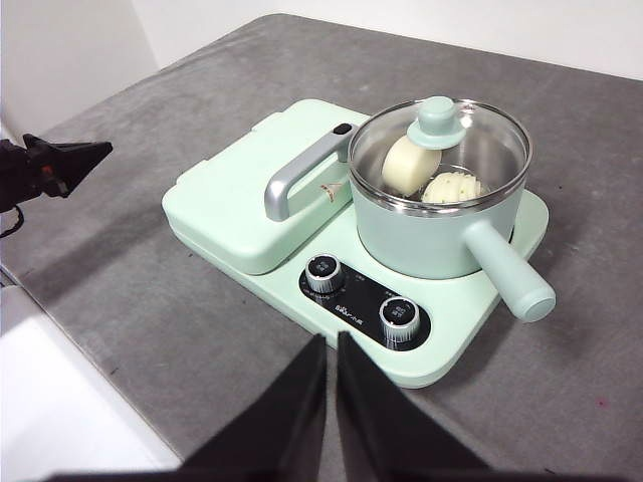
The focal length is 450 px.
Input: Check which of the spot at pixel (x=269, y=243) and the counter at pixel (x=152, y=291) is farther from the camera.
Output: The counter at pixel (x=152, y=291)
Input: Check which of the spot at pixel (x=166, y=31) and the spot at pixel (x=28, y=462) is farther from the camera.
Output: The spot at pixel (x=166, y=31)
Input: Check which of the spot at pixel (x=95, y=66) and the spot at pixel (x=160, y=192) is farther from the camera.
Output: The spot at pixel (x=95, y=66)
